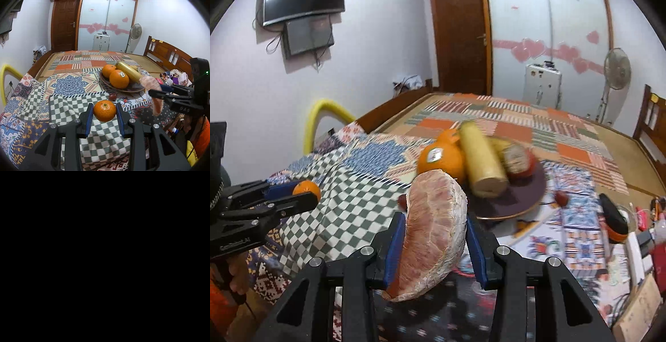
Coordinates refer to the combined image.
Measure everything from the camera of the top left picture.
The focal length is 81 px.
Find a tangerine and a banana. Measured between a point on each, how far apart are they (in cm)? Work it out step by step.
Tangerine: pixel (105, 111), depth ~ 10.9 cm
Banana: pixel (128, 72), depth ~ 26.4 cm
Difference across the image ~ 11.2 cm
Depth difference = 26.4 - 10.9 = 15.5 cm
Straight-line distance = sqrt(difference across the image**2 + depth difference**2) = sqrt(11.2**2 + 15.5**2) = 19.1 cm
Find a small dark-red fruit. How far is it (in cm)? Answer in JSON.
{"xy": [112, 97], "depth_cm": 23.8}
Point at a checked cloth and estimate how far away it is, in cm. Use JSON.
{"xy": [73, 105], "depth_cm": 21.0}
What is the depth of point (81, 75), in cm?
33.8
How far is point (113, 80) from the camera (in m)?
0.24
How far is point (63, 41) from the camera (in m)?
2.10
